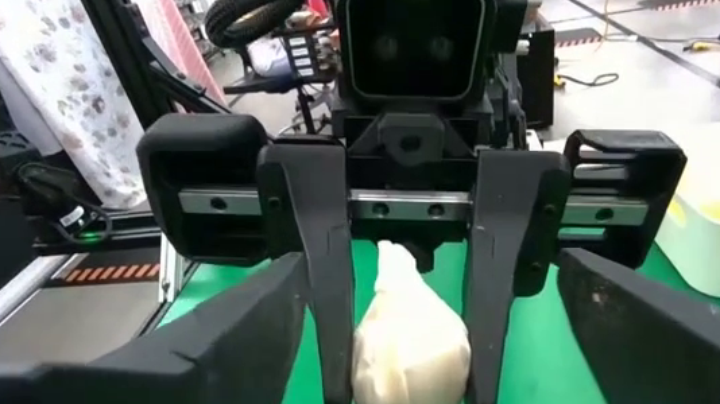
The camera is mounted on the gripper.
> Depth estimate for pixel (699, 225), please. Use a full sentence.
Pixel (699, 225) has a depth from the camera of 13.7 inches.
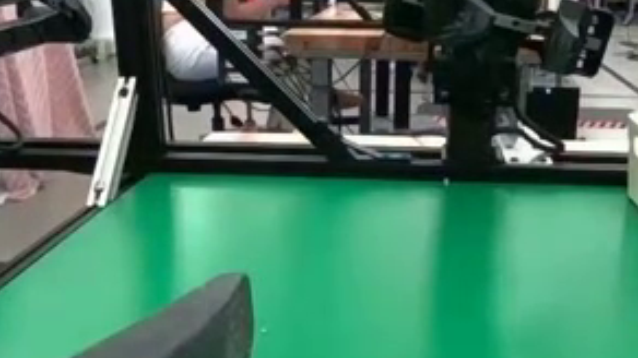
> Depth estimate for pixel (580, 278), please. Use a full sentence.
Pixel (580, 278) has a depth from the camera of 20.4 inches.
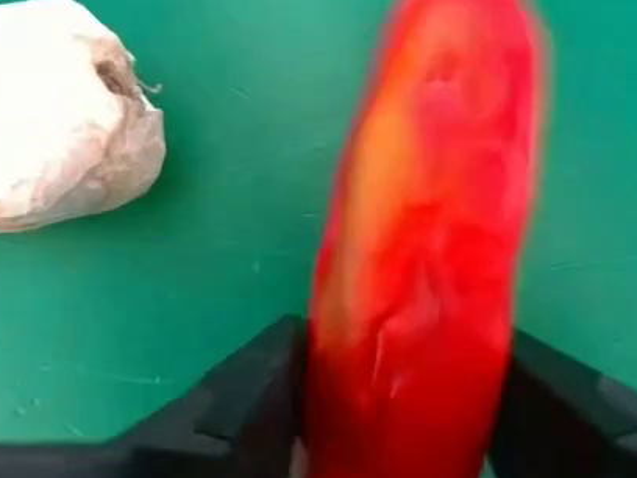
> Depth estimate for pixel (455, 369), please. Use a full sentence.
Pixel (455, 369) has a depth from the camera of 3.1 inches.
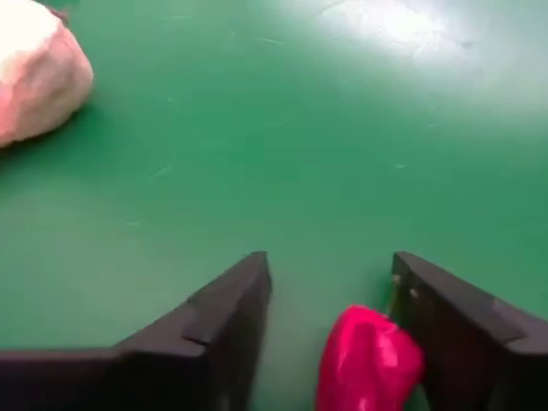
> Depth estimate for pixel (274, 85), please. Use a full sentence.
Pixel (274, 85) has a depth from the camera of 5.8 inches.
